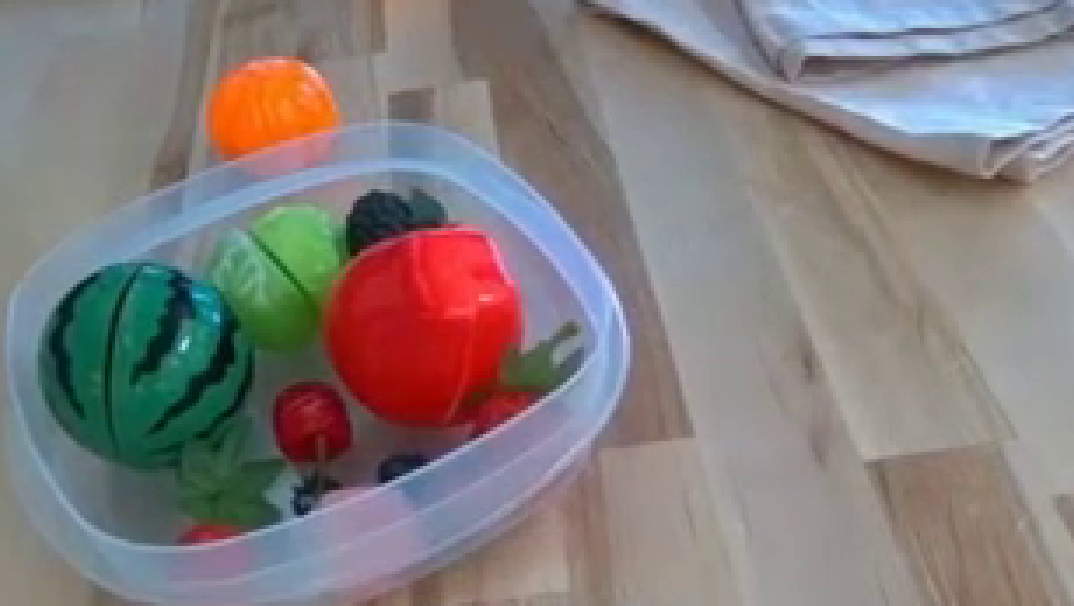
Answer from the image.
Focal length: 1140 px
Numbering the items starting from the image's right edge, which gets number 1, the striped dark-green melon or the dark berry?

The dark berry

Which way would a fan aimed from the striped dark-green melon at the red apple at <425, 327> push the air, right or left as seen by the camera?

Right

Calling sorted(objects, key=lambda o: o.y) on pixel coordinates with y pointing down, which is last, the dark berry or the striped dark-green melon?

The striped dark-green melon

